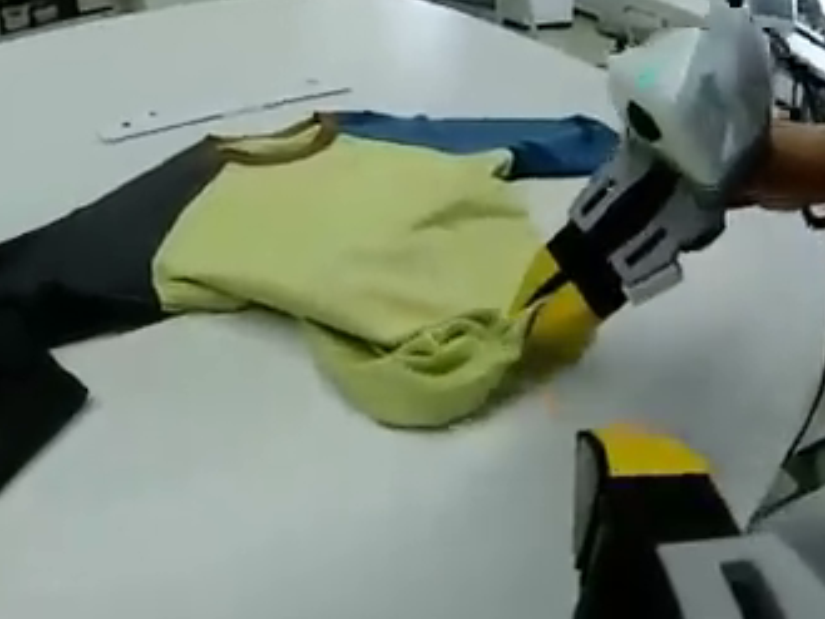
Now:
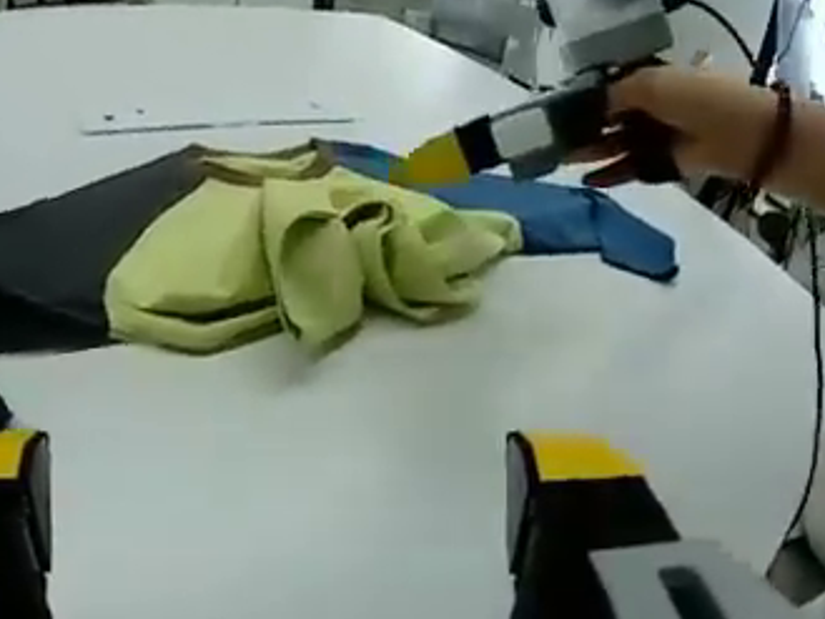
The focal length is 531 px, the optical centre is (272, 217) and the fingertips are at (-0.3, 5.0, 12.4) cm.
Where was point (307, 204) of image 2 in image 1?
[321, 173]
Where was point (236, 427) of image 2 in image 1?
[290, 378]
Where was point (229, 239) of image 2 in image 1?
[256, 213]
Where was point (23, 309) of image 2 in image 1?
[84, 301]
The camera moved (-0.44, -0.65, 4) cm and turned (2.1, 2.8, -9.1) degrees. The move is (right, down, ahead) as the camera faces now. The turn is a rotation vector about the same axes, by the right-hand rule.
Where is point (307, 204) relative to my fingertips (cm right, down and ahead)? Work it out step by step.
Same point in image 1: (321, 173)
Lens distortion: too large to triangulate
Depth by eye ≈ 30.3 cm
Right of the camera = (x - centre x) × depth / focal length = (307 - 272) × 30.3 / 531 = 2.0 cm
Down from the camera = (y - centre y) × depth / focal length = (204 - 217) × 30.3 / 531 = -0.7 cm
From the fingertips = (right, down, depth) - fingertips = (2.0, -0.7, 30.3) - (-0.3, 5.0, 12.4) = (2.3, -5.7, 17.9) cm
Is that point where the fingertips would close? no
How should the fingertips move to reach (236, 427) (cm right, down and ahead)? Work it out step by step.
Same point in image 1: (290, 378)
Lens distortion: too large to triangulate
Depth by eye ≈ 23.3 cm
Right of the camera ≈ -1.7 cm
Down from the camera ≈ 9.8 cm
From the fingertips = (right, down, depth) - fingertips = (-1.7, 9.8, 23.3) - (-0.3, 5.0, 12.4) = (-1.4, 4.8, 10.9) cm
Is that point where the fingertips would close? no
